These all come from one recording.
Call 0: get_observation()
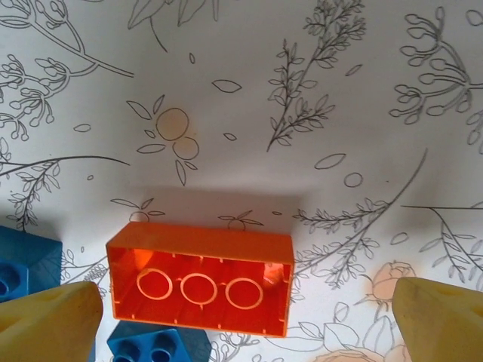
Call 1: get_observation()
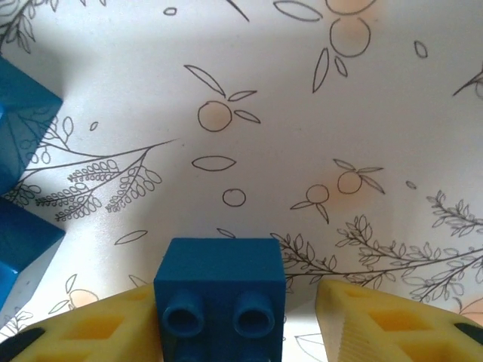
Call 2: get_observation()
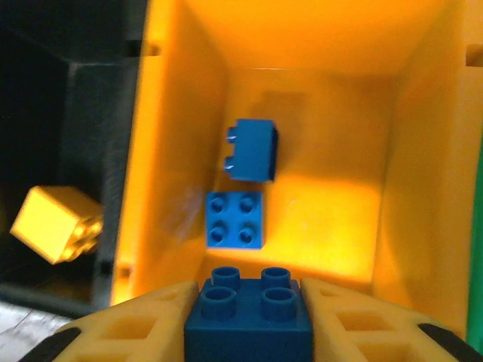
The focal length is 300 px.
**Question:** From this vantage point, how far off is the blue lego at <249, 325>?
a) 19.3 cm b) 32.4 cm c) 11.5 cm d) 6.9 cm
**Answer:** d

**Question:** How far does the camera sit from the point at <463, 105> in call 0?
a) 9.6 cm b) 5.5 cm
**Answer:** a

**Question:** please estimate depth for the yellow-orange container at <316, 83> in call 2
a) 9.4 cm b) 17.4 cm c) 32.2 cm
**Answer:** b

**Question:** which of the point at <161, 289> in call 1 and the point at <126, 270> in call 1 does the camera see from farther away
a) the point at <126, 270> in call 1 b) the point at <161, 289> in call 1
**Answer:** a

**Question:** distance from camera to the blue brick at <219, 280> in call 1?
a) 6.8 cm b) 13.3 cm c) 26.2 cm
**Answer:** a

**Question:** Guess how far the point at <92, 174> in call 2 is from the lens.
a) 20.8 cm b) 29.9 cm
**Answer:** a

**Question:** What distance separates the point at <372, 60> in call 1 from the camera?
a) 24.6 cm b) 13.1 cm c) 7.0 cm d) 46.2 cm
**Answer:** c

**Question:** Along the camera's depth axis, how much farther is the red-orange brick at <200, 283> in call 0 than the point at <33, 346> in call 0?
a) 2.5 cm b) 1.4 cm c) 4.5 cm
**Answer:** c

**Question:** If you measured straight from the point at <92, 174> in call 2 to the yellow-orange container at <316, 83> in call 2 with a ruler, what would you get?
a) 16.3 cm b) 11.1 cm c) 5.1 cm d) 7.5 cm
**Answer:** a

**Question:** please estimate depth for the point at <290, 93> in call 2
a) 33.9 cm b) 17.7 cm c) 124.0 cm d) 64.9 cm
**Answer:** b

